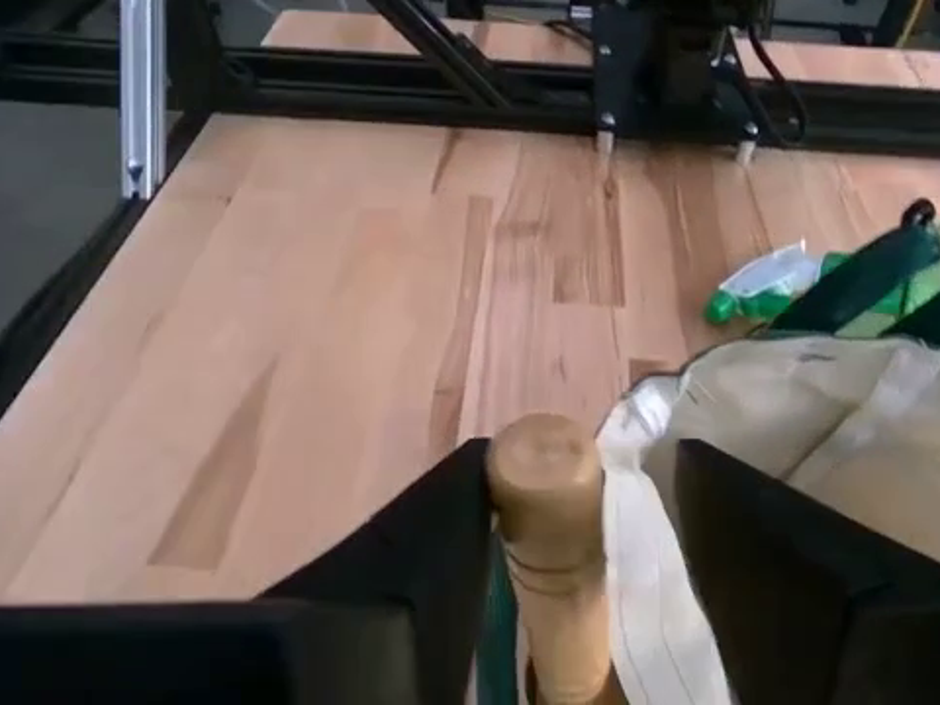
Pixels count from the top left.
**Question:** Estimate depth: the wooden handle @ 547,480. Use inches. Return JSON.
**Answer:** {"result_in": 3.6}

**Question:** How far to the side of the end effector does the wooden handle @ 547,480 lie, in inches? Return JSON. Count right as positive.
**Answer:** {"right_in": -0.3}

